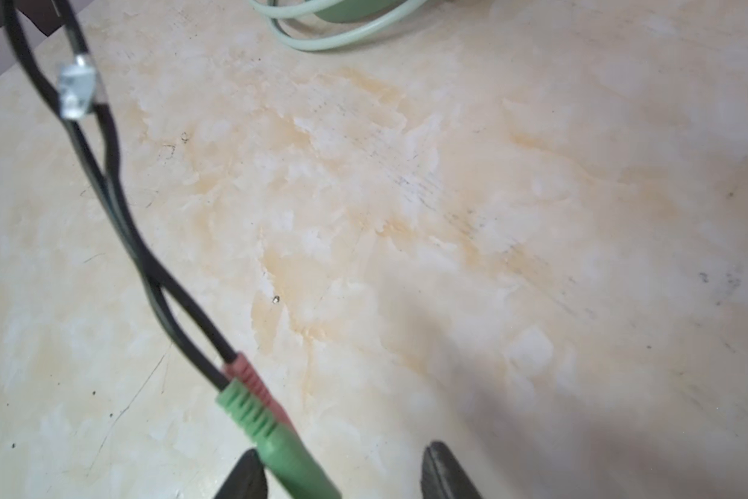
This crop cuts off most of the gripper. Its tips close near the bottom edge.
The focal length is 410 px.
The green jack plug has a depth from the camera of 90 millimeters.
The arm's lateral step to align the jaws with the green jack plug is 9 millimeters left.
